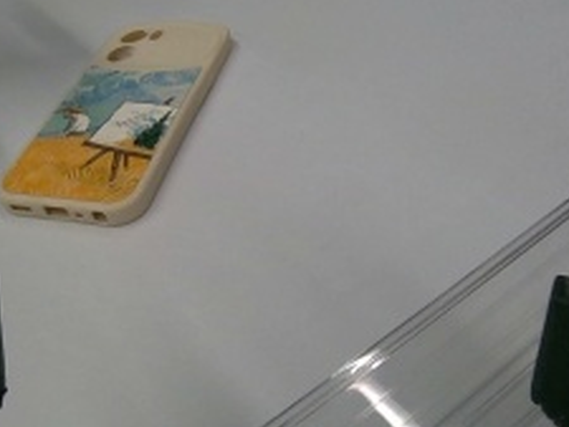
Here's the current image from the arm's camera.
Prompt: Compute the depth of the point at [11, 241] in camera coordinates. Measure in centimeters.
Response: about 24.4cm

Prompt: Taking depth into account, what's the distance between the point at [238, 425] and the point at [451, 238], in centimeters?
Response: about 11.0cm

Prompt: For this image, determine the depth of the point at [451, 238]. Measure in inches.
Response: about 8.9in

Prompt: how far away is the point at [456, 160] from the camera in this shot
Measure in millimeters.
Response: about 255mm

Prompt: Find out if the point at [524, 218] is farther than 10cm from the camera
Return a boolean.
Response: true

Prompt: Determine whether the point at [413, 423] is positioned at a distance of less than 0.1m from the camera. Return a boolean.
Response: false

